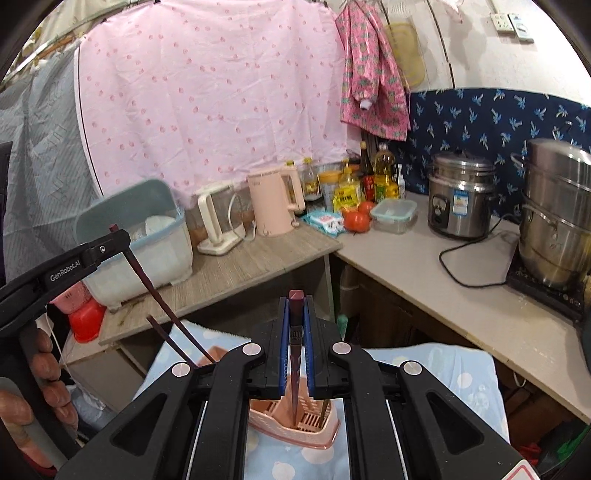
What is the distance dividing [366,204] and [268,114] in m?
0.53

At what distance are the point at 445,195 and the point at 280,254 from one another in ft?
1.78

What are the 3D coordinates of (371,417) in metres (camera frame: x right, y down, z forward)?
(0.019, 0.044, 0.045)

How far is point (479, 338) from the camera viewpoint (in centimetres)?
31.5

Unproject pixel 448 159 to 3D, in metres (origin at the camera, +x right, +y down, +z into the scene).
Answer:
(0.453, -0.266, 0.538)

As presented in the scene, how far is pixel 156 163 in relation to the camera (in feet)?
2.14

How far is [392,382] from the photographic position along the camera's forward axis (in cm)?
6.5

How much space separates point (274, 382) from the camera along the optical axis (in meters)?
0.07

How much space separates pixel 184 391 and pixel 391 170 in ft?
3.21

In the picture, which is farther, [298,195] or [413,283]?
[298,195]

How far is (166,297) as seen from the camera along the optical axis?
22.81 inches

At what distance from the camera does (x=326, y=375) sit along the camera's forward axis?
0.07m

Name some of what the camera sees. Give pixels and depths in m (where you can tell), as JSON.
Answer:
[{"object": "green-handled utensil", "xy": [342, 325]}, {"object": "blue spotted cloth", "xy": [443, 373], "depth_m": 0.289}, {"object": "holder", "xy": [314, 425], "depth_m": 0.280}]

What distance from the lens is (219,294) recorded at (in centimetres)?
56.1

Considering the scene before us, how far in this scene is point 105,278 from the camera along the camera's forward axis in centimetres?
47.9

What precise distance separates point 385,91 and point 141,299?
3.997 feet

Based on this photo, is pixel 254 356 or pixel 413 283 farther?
pixel 413 283
